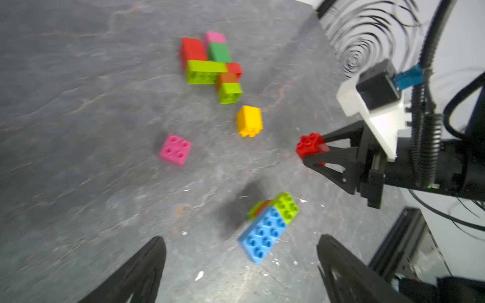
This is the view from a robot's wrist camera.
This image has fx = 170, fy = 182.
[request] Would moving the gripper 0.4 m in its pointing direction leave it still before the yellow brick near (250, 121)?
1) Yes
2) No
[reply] 2
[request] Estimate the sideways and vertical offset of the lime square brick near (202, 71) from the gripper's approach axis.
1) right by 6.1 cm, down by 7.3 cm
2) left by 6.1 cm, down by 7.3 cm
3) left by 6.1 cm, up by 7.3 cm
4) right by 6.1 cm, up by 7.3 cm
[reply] 3
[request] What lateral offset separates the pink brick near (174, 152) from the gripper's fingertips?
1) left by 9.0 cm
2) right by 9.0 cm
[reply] 1
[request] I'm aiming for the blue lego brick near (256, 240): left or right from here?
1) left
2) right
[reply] 2
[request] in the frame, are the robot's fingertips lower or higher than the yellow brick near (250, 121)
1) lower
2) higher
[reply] 1
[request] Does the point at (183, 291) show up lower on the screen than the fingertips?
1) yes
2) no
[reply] 1
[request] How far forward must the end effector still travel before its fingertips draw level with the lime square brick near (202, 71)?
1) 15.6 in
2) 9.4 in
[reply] 2
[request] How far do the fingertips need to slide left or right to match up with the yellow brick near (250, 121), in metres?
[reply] right by 0.016 m
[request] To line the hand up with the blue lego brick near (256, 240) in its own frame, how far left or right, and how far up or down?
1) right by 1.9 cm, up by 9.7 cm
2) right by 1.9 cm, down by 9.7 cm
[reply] 2
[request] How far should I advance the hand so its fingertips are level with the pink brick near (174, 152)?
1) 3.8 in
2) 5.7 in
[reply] 2
